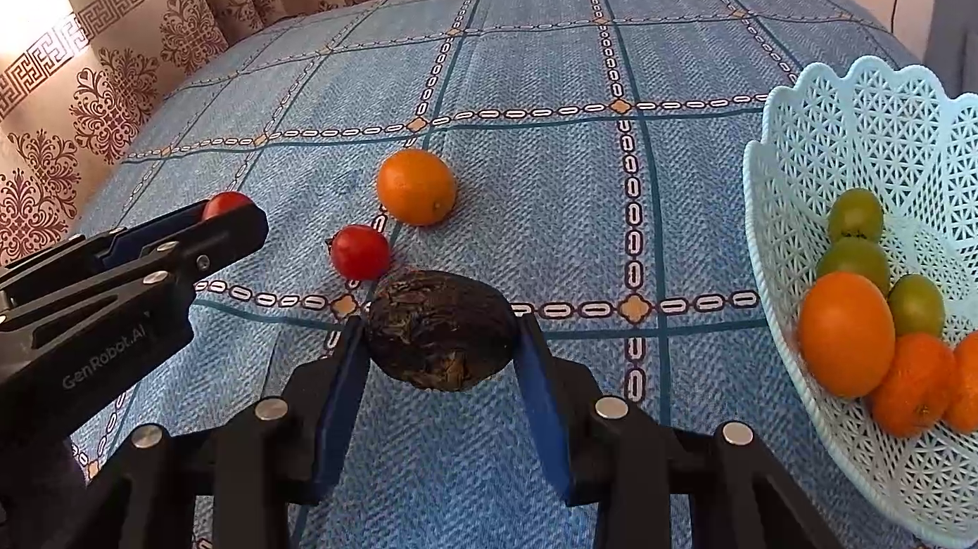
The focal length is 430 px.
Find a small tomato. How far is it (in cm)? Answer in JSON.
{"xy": [359, 252], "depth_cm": 19.3}
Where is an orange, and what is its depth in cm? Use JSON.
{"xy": [416, 186], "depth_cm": 20.0}
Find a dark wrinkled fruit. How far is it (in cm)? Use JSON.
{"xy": [442, 336], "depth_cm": 10.2}
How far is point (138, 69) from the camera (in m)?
0.520
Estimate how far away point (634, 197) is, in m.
0.191
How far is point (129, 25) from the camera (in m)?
0.478
